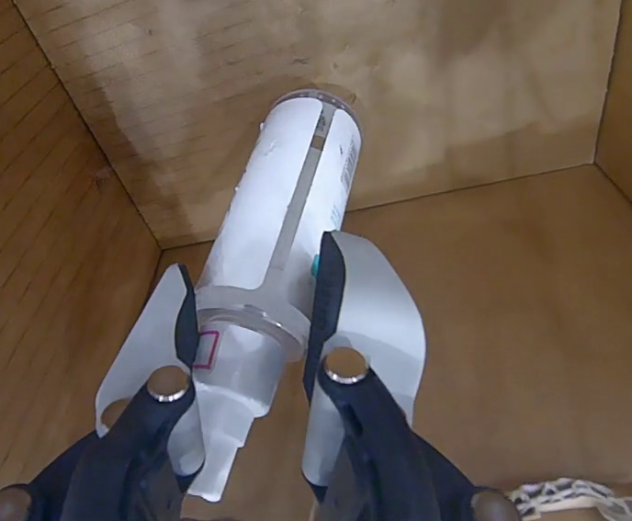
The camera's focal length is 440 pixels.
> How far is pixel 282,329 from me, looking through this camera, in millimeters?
~109 mm.
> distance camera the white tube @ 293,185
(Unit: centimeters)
~13.5 cm.
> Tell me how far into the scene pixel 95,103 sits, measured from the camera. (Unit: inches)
~7.1 in.
